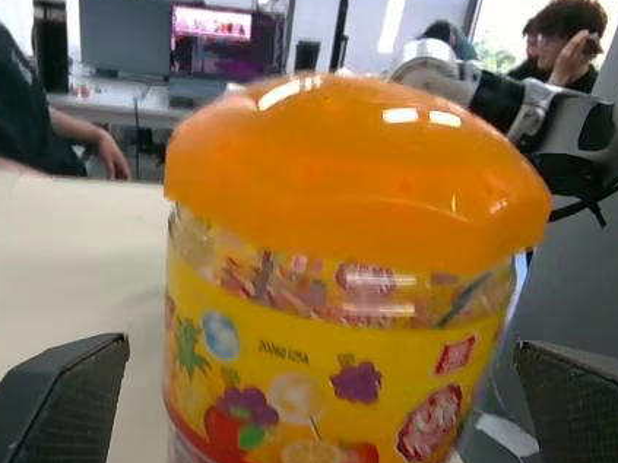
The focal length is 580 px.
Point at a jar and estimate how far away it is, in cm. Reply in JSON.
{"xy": [352, 218], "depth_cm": 16.5}
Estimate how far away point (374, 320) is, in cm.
17.9
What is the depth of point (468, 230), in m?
0.163
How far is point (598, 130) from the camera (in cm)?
41.8
